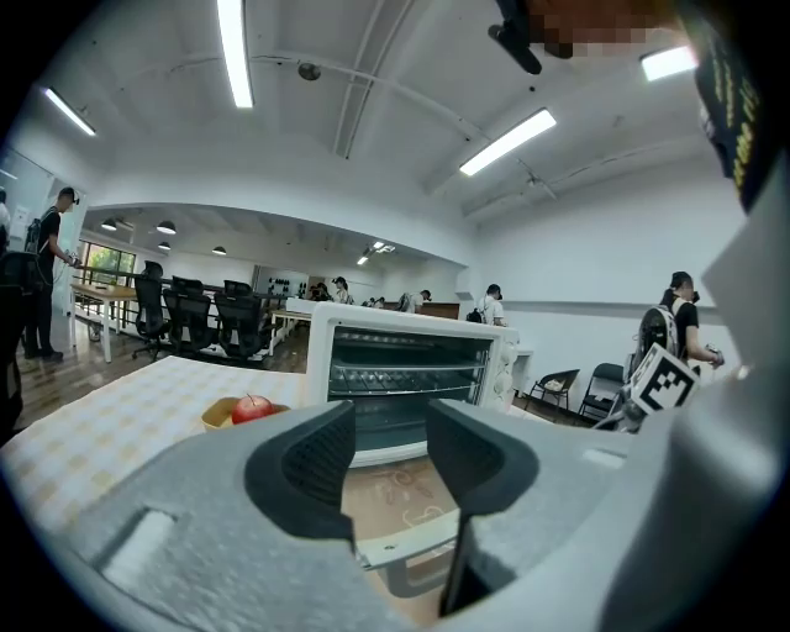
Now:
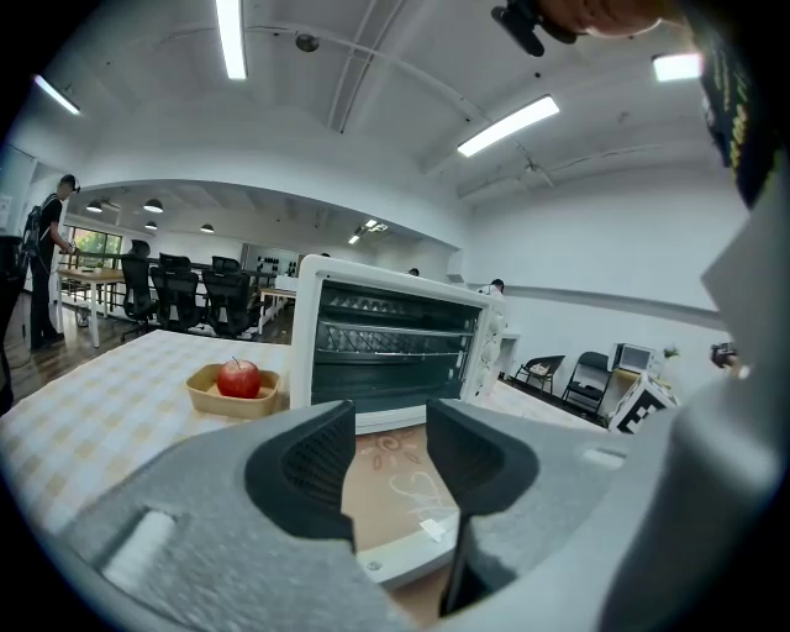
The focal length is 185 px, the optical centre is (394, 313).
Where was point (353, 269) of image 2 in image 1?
[364, 314]
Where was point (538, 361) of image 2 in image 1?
[553, 376]
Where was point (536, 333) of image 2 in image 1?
[549, 348]
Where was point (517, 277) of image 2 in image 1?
[525, 291]
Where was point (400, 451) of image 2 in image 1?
[413, 485]
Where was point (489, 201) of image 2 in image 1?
[493, 218]
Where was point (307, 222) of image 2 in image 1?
[317, 245]
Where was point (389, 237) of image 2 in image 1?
[397, 257]
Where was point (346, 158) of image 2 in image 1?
[352, 183]
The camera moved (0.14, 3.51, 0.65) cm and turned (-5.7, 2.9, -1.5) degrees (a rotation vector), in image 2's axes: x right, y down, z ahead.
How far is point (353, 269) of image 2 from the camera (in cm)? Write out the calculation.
In image 1: (364, 314)
Lens distortion: small
With the camera's turn undone = (364, 314) rotated by (5.7, -2.9, 1.5) degrees = (354, 295)
Shift in y = 295 - 269 = 26 px
Pixels from centre = 295 - 313 = -18 px
Depth = (focal length * move down - pixels from centre * move ahead) / shift = (185 * 3.51 - (-18) * 0.65) / 26 = (649.35 - (-11.7)) / 26 = 661.05 / 26 = 25.4 cm
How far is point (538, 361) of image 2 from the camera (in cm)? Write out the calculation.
In image 1: (553, 376)
Lens distortion: too large to triangulate
Depth by eye: about 187.1 cm
